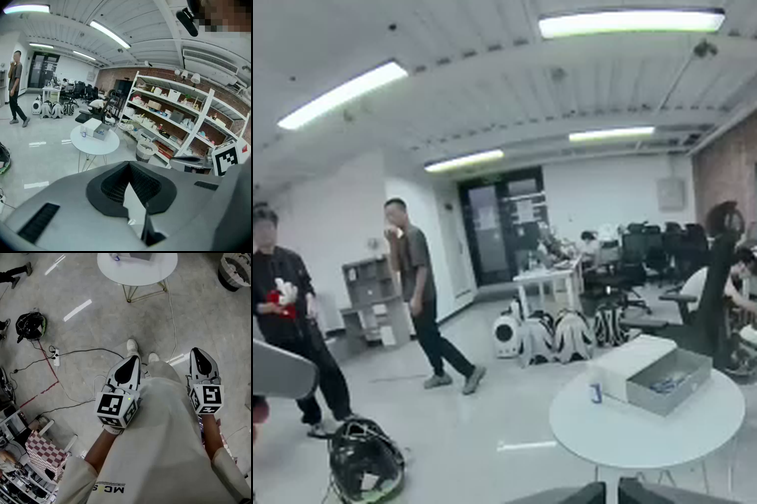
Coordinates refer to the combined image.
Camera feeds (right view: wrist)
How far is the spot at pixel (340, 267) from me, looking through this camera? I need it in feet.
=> 15.0 ft
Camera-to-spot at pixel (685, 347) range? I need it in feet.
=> 3.8 ft
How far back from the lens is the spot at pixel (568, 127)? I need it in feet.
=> 14.8 ft
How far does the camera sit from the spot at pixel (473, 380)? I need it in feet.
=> 7.9 ft
